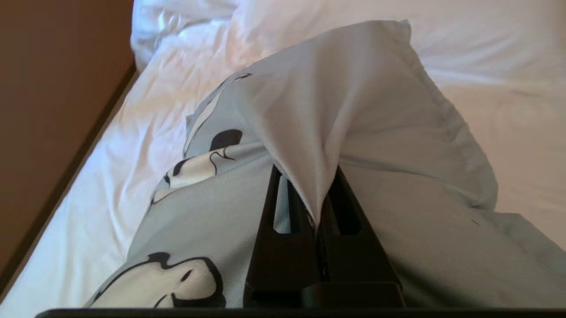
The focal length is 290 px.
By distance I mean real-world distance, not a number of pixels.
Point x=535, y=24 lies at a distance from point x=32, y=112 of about 69.0 inches.
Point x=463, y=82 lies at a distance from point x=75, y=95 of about 66.3 inches.
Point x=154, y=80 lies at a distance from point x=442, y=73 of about 28.9 inches.
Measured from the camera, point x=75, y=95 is 56.9 inches away.
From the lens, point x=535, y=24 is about 22.0 inches away.
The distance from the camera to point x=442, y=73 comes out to 24.5 inches.
